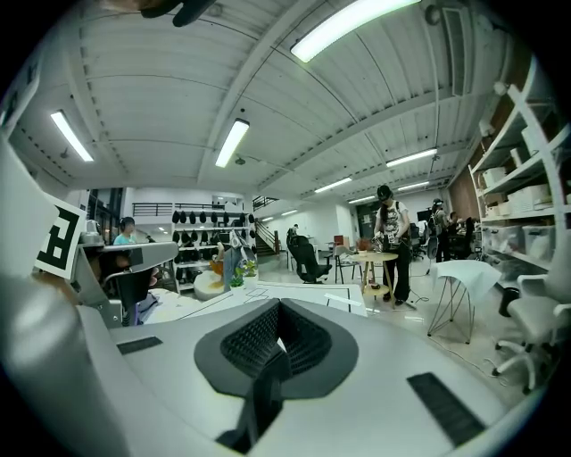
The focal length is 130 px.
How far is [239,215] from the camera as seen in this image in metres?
3.49

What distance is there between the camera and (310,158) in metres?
2.72

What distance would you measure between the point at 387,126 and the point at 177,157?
4299 mm

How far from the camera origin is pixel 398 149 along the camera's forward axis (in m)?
2.41

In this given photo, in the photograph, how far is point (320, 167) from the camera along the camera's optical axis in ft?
11.37

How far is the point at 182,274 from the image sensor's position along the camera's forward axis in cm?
243.4

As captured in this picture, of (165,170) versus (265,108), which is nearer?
(265,108)

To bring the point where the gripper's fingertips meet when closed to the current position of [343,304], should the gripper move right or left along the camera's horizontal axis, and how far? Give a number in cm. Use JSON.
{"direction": "right", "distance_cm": 22.4}

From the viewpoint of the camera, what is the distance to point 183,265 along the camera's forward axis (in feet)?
8.00

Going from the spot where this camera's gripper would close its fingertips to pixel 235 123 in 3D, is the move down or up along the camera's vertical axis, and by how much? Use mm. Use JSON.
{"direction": "up", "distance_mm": 1462}

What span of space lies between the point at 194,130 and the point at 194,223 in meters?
1.89

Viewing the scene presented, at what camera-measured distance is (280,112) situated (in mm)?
1669

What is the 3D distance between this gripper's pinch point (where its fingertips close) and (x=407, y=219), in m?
2.09

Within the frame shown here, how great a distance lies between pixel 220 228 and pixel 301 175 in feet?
8.76

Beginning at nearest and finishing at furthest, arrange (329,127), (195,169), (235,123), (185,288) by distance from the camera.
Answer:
(235,123) < (329,127) < (185,288) < (195,169)

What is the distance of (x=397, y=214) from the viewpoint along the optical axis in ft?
4.83

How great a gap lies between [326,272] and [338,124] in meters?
2.65

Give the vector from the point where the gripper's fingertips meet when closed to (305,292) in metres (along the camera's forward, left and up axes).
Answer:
(0.501, -0.112, -0.237)

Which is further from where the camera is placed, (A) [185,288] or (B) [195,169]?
(B) [195,169]

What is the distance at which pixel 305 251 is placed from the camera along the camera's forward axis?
2.12 meters

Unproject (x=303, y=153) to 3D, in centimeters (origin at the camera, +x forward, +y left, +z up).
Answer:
(280.5, -46.2, 179.0)

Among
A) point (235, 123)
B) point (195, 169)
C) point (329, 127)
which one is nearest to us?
point (235, 123)

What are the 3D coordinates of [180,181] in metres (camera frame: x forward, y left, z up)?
(3.076, 2.836, 1.380)

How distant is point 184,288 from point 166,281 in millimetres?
461

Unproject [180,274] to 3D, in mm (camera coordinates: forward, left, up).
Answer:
(2406, 2195, -916)

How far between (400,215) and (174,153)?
4.09m

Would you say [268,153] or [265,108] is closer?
[265,108]
